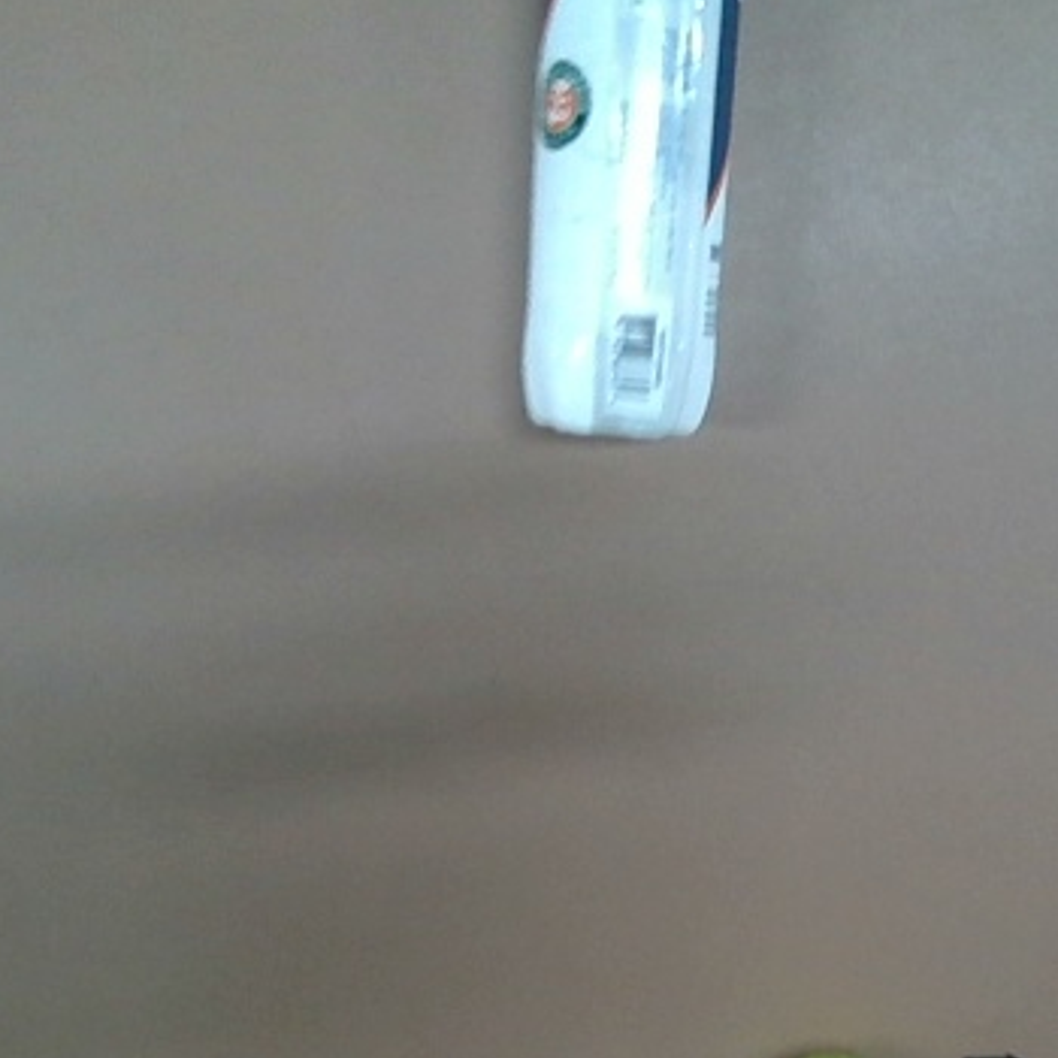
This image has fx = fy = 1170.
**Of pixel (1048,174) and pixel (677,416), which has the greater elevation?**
pixel (677,416)

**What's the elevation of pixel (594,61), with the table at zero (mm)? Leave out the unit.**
54

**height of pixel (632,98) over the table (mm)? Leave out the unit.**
57

